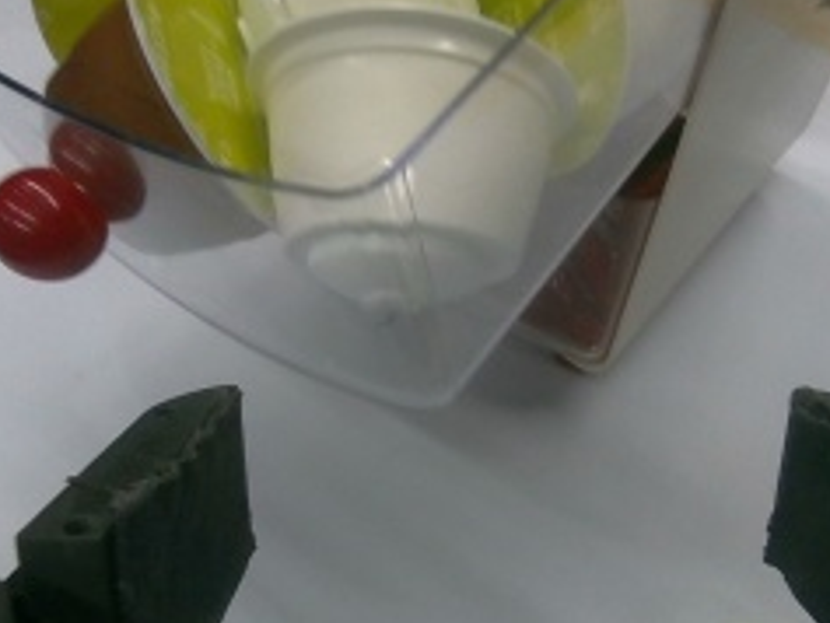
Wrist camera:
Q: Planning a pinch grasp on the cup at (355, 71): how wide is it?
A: 4.2 centimeters
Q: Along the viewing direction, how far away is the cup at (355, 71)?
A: 10.8 centimeters
